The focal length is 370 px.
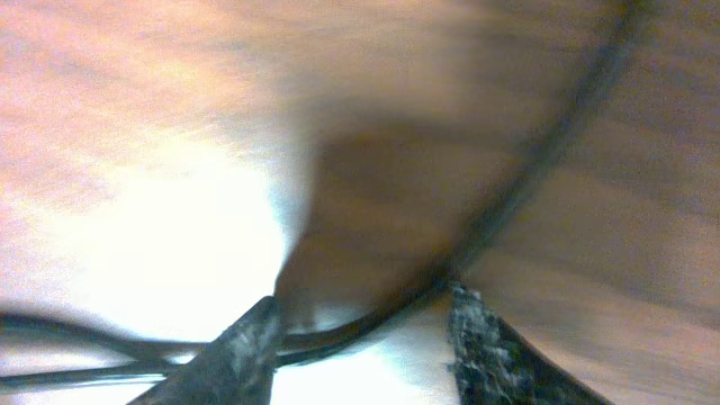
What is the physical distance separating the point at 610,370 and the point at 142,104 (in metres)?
0.142

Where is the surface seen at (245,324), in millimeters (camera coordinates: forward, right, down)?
(77, -23, 26)

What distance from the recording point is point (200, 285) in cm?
9.9

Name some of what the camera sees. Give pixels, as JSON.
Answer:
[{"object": "black cable", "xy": [540, 169]}]

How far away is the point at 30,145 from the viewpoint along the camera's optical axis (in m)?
0.094

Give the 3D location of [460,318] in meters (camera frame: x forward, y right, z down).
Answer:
(0.086, 0.025, 0.028)

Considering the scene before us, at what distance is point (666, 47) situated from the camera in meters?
0.084

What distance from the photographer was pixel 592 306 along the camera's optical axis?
0.095 metres

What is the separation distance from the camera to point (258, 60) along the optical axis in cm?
8.8

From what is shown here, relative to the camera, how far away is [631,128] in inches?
3.44

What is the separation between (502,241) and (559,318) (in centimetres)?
2.7

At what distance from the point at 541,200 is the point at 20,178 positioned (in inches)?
5.34

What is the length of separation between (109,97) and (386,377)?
0.104 m

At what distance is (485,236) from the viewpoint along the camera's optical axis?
9.3 centimetres

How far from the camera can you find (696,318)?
9.5 cm
